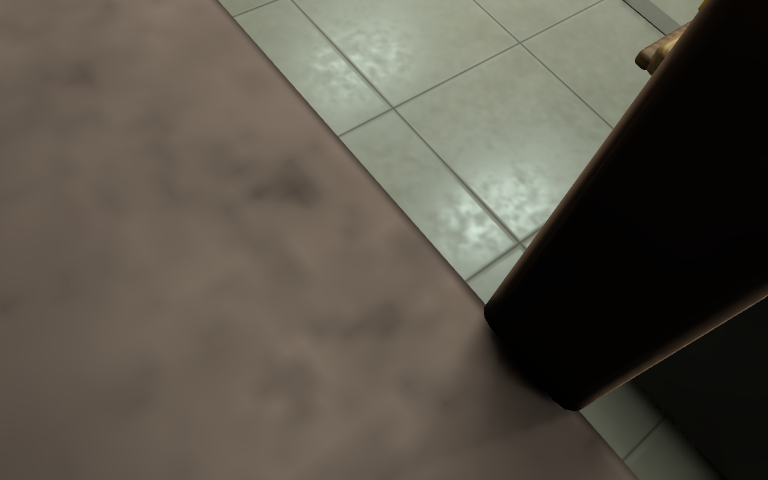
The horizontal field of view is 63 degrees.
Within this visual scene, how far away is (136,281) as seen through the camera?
0.845ft

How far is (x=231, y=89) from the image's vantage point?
0.315 metres

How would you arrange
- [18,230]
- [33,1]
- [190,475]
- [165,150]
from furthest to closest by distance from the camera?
[33,1] > [165,150] > [18,230] > [190,475]

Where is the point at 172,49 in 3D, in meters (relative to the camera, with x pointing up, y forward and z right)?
(0.098, 0.322, -0.109)

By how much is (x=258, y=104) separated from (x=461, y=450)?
7.48 inches

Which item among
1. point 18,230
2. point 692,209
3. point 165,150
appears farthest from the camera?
point 165,150

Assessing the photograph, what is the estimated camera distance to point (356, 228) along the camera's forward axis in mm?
286

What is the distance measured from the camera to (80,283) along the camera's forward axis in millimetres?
254

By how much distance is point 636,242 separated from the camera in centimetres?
17.9

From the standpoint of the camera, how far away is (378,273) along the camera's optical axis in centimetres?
27.7

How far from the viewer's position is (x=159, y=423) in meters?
0.232

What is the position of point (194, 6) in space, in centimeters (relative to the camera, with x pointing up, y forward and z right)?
(12.7, 34.0, -10.3)

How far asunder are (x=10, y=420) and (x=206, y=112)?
6.23 inches

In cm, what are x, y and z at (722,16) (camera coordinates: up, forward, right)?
(4.6, 12.9, 7.0)

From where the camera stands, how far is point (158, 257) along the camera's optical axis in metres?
0.264

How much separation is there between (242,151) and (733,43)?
219mm

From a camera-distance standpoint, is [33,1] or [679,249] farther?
[33,1]

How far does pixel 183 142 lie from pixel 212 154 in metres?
0.015

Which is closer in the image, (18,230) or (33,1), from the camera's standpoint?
(18,230)

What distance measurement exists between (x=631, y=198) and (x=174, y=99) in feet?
0.739

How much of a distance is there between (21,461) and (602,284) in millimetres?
208

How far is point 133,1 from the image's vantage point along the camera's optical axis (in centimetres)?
33.5

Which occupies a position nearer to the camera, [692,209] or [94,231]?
[692,209]
